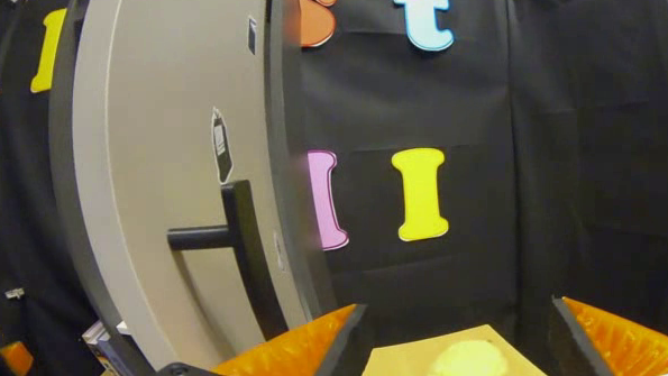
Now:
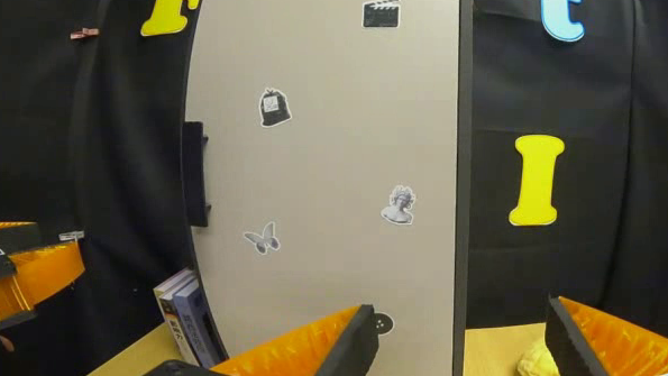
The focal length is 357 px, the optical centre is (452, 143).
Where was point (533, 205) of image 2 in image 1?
[421, 219]
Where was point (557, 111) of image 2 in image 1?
[433, 122]
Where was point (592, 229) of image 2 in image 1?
[489, 235]
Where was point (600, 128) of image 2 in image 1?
[480, 133]
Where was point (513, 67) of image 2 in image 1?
[381, 84]
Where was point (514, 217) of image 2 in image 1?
[404, 233]
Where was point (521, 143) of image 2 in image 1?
[398, 159]
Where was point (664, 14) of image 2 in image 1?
[536, 9]
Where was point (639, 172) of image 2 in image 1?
[528, 172]
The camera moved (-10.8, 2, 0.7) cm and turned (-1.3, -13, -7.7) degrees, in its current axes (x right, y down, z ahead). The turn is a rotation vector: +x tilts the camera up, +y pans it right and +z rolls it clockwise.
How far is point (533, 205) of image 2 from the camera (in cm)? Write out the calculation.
Match in image 1: (421, 219)
Lens distortion: too large to triangulate
Estimated depth ≈ 88.6 cm
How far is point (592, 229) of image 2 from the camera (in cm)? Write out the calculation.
Match in image 1: (489, 235)
Lens distortion: too large to triangulate
Estimated depth ≈ 91.3 cm
